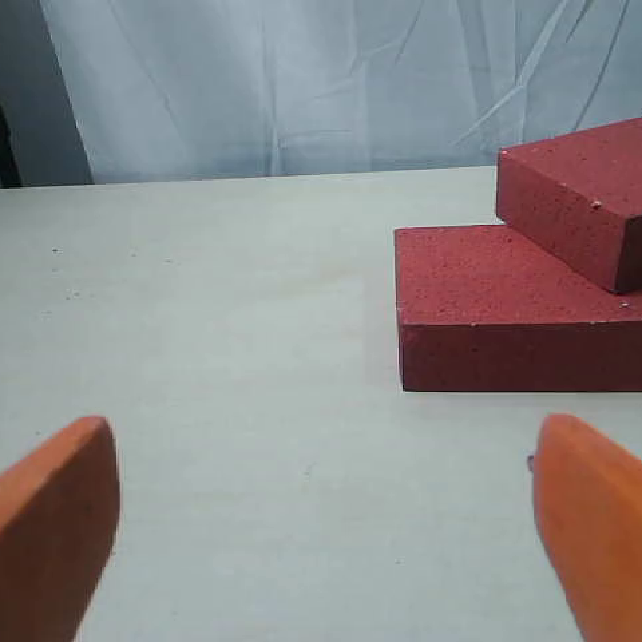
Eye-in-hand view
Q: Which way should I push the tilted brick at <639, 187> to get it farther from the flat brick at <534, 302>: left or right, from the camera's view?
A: Right
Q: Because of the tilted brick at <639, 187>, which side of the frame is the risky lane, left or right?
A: Right
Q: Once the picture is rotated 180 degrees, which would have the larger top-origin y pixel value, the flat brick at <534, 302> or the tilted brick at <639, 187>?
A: The tilted brick
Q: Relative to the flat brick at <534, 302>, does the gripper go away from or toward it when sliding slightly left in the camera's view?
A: Away from
